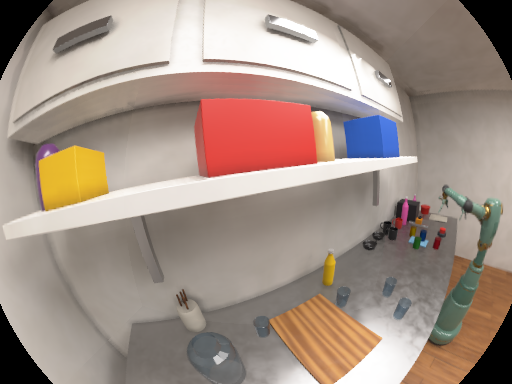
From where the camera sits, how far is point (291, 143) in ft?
1.243

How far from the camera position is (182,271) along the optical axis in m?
0.652

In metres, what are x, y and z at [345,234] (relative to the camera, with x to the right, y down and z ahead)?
(0.653, 0.310, 1.082)

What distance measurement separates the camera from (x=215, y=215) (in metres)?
0.690

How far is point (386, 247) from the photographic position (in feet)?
3.332

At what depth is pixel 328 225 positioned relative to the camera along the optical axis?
0.984 m

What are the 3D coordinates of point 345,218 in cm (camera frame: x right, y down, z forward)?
(62.7, 18.6, 105.5)

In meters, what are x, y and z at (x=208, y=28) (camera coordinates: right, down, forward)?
(-0.155, -0.532, 0.347)

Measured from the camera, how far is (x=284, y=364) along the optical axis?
1.295ft

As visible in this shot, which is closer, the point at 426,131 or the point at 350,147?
the point at 350,147

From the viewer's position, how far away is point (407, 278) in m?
0.630

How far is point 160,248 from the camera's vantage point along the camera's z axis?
60.5cm

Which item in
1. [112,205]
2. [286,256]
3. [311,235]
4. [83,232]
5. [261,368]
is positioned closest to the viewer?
[112,205]

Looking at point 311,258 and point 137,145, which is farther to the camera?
point 311,258

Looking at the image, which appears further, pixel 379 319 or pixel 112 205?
pixel 379 319

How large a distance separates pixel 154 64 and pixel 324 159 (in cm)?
60.9

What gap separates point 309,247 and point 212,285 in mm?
591

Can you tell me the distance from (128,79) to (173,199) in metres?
0.400

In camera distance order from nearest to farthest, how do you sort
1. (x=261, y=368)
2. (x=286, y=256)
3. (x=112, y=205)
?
(x=112, y=205)
(x=261, y=368)
(x=286, y=256)

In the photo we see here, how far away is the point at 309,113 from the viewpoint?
392 mm

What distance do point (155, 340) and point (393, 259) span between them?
1.531 meters

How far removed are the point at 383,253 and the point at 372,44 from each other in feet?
5.912

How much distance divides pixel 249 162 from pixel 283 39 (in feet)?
1.815
